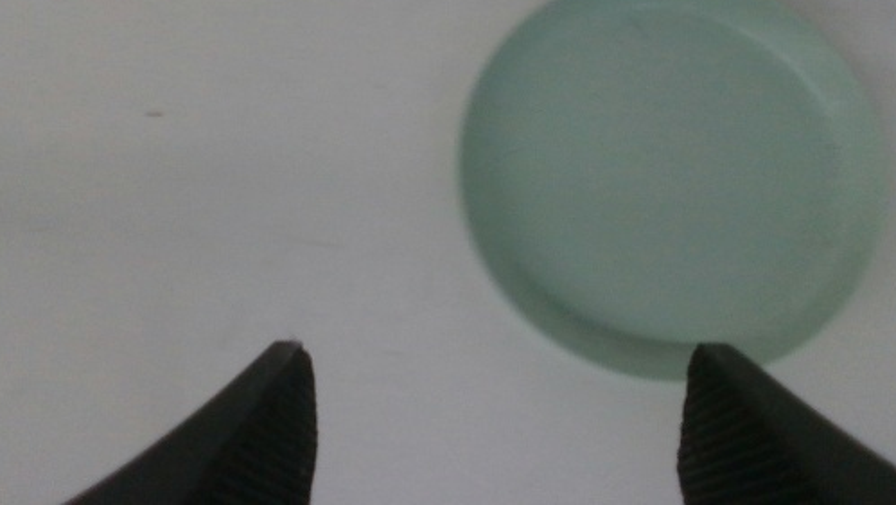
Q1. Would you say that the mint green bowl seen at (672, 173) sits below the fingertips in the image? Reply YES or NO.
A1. NO

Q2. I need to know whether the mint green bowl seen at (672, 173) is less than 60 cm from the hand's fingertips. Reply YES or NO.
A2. YES

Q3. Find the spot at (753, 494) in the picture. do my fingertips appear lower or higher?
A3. higher

